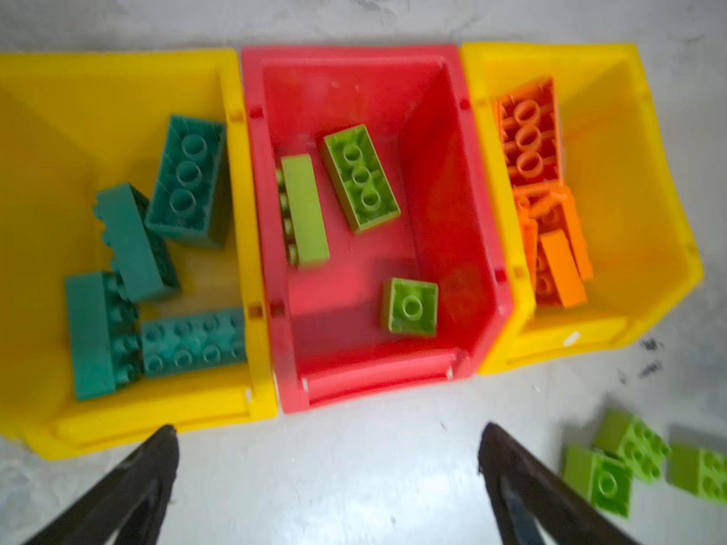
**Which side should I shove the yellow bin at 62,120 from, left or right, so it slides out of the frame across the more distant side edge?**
Left.

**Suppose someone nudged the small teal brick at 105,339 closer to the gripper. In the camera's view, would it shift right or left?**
Right.

